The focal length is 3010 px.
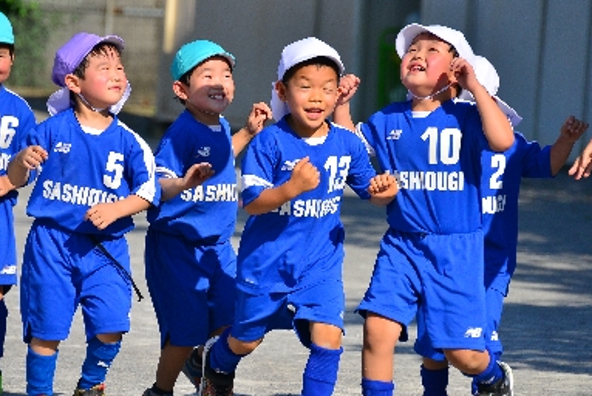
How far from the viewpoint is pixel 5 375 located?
13719 millimetres

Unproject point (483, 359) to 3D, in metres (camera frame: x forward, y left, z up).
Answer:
(11.42, -0.71, -0.61)

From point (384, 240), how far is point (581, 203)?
17.7 m

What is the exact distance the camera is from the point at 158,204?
11.9 meters

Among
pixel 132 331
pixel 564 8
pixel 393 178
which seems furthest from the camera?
pixel 564 8

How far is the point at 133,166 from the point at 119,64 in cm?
51

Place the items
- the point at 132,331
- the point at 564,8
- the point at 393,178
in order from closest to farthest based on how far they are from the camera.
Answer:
the point at 393,178, the point at 132,331, the point at 564,8

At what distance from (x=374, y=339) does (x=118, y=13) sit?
114ft

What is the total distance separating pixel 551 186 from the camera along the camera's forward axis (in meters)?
31.8

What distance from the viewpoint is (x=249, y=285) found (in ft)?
36.6

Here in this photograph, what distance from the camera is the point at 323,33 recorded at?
36.8 meters

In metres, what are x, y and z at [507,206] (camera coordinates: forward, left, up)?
(12.53, -0.88, -0.04)

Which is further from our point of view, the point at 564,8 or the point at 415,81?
the point at 564,8

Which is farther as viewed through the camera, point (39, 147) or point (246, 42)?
point (246, 42)

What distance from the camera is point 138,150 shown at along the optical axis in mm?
11827

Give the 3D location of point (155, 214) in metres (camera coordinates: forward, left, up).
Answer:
(11.99, 0.56, -0.06)

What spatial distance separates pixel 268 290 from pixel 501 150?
43.8 inches

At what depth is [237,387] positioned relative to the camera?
44.2ft

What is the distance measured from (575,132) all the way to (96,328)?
78.2 inches

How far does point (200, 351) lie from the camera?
41.6 ft

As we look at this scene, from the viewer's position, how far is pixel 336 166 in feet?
37.1

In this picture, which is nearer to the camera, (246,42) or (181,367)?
(181,367)

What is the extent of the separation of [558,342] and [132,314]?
8.47 feet
